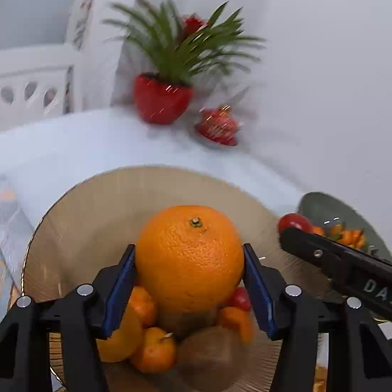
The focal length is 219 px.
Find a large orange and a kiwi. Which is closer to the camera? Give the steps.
Large orange: at (190, 257), depth ≈ 8.9 cm
Kiwi: at (209, 356), depth ≈ 11.7 cm
Comparison: 8.9 < 11.7
Closer: large orange
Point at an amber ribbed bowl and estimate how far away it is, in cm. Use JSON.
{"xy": [81, 222], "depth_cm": 19.0}
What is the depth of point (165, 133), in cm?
51.0
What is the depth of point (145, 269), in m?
0.096
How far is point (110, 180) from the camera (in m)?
0.218
